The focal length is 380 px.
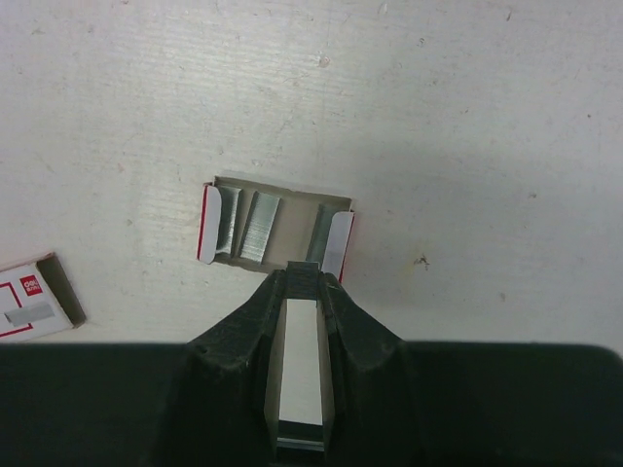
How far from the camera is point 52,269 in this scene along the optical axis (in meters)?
0.194

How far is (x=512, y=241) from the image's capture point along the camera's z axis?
0.613 feet

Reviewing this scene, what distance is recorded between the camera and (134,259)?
0.644ft

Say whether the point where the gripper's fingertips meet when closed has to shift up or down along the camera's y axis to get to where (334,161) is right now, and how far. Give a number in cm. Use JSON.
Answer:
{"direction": "up", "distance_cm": 5.2}

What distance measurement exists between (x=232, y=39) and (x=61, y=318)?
0.529 ft

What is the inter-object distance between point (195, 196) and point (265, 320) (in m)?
0.111

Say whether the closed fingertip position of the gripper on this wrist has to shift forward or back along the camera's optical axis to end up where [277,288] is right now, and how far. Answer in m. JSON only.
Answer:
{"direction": "back", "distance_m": 0.028}

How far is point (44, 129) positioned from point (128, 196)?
0.162 ft

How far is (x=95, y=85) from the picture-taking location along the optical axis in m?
0.175

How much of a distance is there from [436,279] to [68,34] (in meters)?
0.207

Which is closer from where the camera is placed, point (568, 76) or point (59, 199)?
point (568, 76)

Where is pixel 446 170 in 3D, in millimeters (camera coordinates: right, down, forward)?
(64, -29, 179)

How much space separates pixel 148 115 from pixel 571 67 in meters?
0.191

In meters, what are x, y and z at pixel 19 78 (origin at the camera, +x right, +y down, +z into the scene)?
(-0.134, -0.071, 0.175)

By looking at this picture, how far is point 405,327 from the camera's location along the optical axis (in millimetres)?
201

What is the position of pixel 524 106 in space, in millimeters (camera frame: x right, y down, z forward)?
(97, -57, 171)

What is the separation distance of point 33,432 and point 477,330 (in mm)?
206

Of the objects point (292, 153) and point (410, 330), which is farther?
point (410, 330)

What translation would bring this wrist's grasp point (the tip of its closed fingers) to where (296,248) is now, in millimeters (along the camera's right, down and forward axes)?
(-4, -11, 42)

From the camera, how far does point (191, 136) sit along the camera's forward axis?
179 mm

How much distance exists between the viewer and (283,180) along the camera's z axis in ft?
0.601

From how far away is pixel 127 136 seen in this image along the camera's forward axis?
18.0 centimetres

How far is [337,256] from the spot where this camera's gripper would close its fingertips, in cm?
4.6

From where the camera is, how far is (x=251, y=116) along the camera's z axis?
0.176 meters
